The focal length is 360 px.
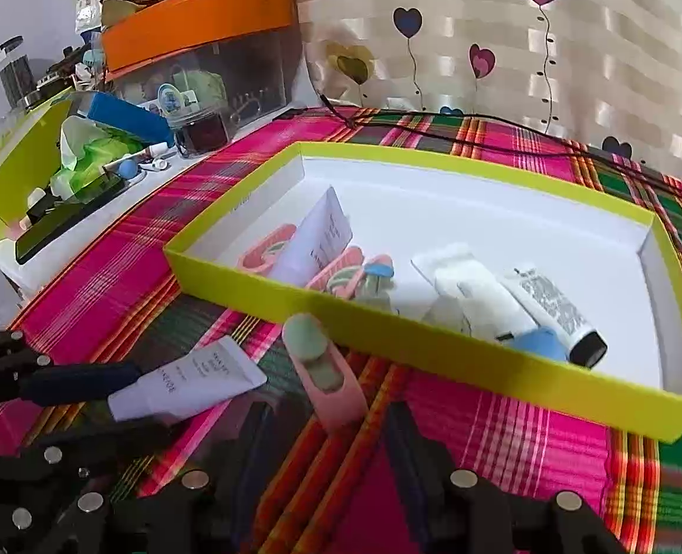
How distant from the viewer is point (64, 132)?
0.34m

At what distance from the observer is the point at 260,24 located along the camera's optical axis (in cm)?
38.8

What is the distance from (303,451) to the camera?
127mm

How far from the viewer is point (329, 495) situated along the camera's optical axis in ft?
0.37

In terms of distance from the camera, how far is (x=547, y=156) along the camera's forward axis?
319 millimetres

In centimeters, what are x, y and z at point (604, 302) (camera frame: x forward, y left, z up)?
(16.7, -15.2, -1.0)

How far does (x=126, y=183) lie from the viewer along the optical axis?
370mm

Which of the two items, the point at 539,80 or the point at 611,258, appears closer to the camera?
the point at 611,258

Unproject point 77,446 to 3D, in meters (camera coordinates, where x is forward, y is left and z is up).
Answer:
(0.090, 0.092, -0.056)

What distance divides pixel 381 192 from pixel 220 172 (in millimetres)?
180

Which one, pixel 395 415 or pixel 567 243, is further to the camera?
pixel 567 243

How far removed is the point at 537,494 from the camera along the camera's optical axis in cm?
10.1

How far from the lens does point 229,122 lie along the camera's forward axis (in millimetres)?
439

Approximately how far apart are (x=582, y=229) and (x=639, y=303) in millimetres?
68

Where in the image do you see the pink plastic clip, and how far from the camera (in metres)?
(326, 379), 0.130 metres

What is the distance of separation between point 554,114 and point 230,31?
0.42 meters

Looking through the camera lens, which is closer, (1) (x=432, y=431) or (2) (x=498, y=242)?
(1) (x=432, y=431)
